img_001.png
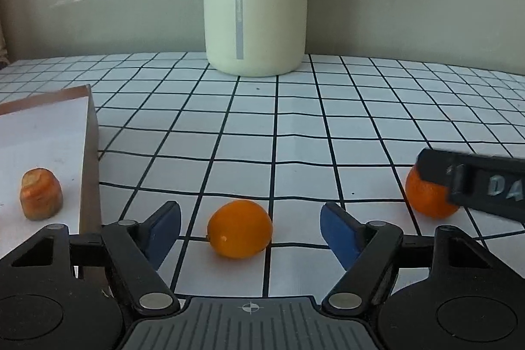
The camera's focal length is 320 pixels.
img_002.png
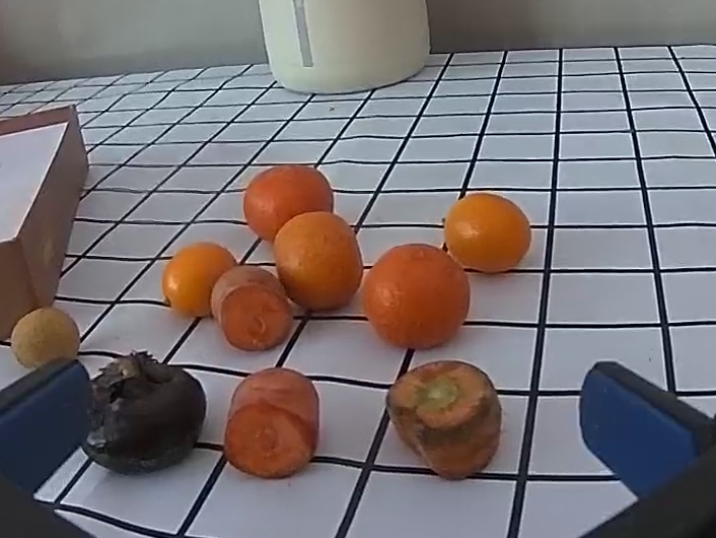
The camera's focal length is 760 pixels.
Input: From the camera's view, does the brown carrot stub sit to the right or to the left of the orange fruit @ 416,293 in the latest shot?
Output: left
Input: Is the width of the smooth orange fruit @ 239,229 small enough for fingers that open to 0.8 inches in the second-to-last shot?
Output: nope
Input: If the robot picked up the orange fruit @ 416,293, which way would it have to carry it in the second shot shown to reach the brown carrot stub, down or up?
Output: down
